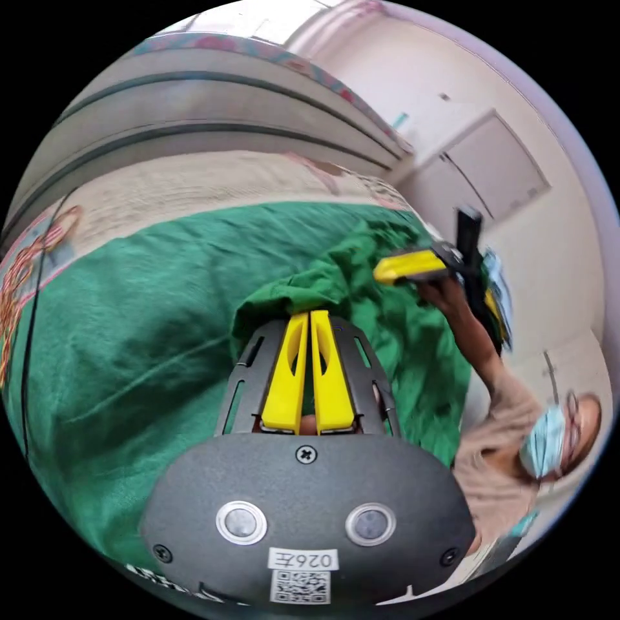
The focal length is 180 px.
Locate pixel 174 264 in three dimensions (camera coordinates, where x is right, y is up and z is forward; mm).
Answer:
(-185, 69, 195)

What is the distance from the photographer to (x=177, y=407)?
0.164 metres

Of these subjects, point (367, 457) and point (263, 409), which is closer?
point (367, 457)

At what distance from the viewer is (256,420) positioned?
61 mm

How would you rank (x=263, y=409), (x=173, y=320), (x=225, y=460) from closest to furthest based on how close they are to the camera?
(x=225, y=460)
(x=263, y=409)
(x=173, y=320)

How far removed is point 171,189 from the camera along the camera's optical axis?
0.800 feet

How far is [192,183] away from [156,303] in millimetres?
300

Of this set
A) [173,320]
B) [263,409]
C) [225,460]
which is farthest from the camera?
[173,320]

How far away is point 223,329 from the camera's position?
21.6cm

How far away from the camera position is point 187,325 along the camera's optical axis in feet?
0.615

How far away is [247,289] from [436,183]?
322.5 cm

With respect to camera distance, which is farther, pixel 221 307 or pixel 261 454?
pixel 221 307

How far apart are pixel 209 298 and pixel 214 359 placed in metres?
0.078

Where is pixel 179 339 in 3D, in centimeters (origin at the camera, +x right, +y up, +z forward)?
(-15.6, -2.7, 17.8)

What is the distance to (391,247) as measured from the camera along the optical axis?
1.740 ft

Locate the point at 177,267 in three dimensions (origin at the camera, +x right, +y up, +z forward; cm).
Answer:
(-18.0, 6.4, 19.5)

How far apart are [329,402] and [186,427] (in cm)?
21.5

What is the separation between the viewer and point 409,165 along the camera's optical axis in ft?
6.463

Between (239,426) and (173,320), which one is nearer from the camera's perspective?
(239,426)

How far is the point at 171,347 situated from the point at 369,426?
0.708ft

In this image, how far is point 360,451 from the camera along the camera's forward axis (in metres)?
0.045

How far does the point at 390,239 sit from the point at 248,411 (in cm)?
63.1

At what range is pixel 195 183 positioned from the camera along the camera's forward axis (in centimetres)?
28.0
